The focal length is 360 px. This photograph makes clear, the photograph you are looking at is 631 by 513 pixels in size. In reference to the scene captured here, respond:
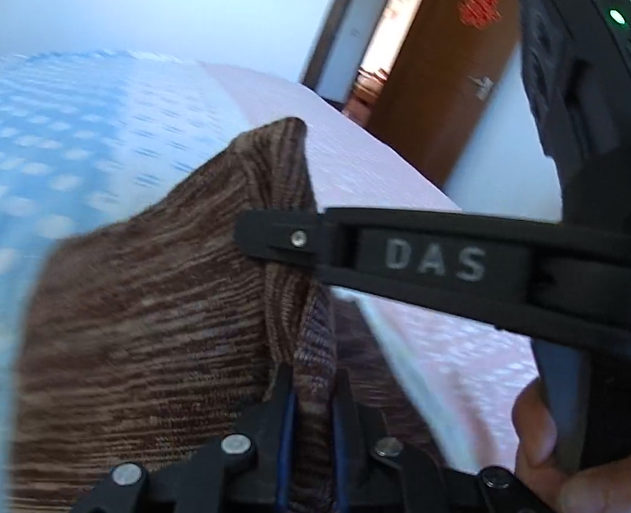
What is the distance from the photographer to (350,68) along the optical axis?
377.9 cm

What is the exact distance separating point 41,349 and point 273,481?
17.7 centimetres

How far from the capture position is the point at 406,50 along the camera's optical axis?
2344 millimetres

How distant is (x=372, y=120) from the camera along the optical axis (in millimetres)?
2702

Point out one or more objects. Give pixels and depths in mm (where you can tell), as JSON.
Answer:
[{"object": "open brown door", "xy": [445, 67], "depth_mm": 2079}, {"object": "brown striped knit garment", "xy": [149, 334]}]

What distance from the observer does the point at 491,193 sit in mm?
1989

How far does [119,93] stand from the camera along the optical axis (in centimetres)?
56.5

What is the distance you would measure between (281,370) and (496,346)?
11.75 inches

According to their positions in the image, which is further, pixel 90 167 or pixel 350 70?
pixel 350 70

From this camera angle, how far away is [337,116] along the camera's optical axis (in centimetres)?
92.8

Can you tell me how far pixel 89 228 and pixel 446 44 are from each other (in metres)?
2.554

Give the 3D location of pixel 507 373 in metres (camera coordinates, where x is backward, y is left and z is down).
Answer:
(-0.295, -0.187, 0.110)

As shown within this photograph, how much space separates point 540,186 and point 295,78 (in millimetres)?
1634

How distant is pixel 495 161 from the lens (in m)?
1.955

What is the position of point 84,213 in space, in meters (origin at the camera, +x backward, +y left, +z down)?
(-0.271, 0.209, -0.043)

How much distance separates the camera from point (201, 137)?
0.490 meters

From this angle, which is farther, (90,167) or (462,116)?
(462,116)

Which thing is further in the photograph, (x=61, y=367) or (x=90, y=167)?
(x=90, y=167)
